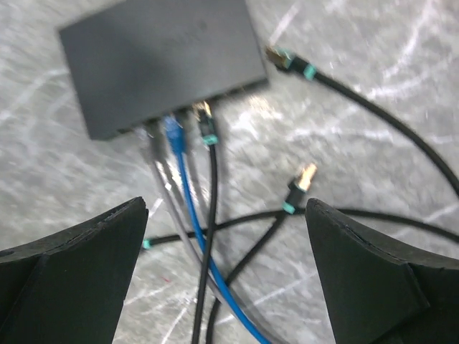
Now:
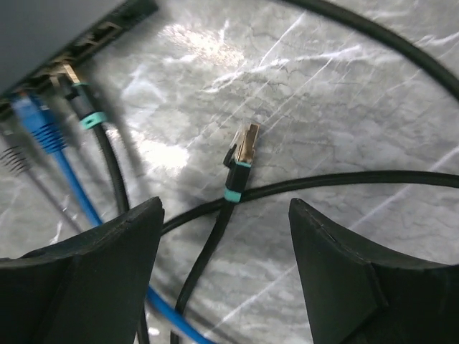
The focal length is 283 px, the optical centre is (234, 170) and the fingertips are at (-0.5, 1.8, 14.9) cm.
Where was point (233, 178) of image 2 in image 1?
[292, 197]
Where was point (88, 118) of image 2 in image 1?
[208, 137]
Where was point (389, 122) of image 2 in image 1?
[400, 184]
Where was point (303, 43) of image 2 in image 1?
[353, 123]
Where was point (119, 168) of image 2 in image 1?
[216, 174]
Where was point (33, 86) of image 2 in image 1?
[179, 111]
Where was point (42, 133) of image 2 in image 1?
[176, 141]
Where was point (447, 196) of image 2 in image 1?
[434, 243]
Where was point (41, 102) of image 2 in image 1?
[180, 121]
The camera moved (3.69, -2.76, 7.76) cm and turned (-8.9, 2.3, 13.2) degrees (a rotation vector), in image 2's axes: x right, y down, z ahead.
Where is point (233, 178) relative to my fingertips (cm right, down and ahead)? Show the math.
Same point in image 1: (292, 197)
Lens distortion: small
Without the rotation = (292, 197) rotated by (8.9, -2.3, -13.2) degrees = (280, 141)
Parallax in x = 280 - 233 = 47 px
Pixels from centre = 280 - 234 = 46 px
Depth = (focal length * move right - pixels from centre * move ahead) / parallax = (283 * 3.69 - 46 * 7.76) / 47 = (1044.27 - 356.96) / 47 = 687.31 / 47 = 14.6 cm
Right of the camera = (x - centre x) * depth / focal length = (233 - 234) * 14.6 / 283 = -0.1 cm
Down from the camera = (y - centre y) * depth / focal length = (178 - 170) * 14.6 / 283 = 0.4 cm
Offset = (right, down, depth) - fingertips = (-0.1, 0.4, 14.6) - (-0.5, 1.8, 14.9) = (0.4, -1.4, -0.3) cm
Between the fingers? maybe
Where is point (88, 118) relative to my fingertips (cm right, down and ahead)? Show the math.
Same point in image 1: (208, 137)
Lens distortion: small
Without the rotation = (208, 137) rotated by (8.9, -2.3, -13.2) degrees = (183, 100)
Parallax in x = 183 - 88 = 95 px
Pixels from centre = 183 - 234 = -51 px
Depth = (focal length * move right - pixels from centre * move ahead) / parallax = (283 * 3.69 - (-51) * 7.76) / 95 = (1044.27 - (-395.76)) / 95 = 1440.03 / 95 = 15.2 cm
Right of the camera = (x - centre x) * depth / focal length = (88 - 234) * 15.2 / 283 = -7.8 cm
Down from the camera = (y - centre y) * depth / focal length = (118 - 170) * 15.2 / 283 = -2.8 cm
Offset = (right, down, depth) - fingertips = (-7.8, -2.8, 15.2) - (-0.5, 1.8, 14.9) = (-7.3, -4.6, 0.3) cm
Between the fingers? no
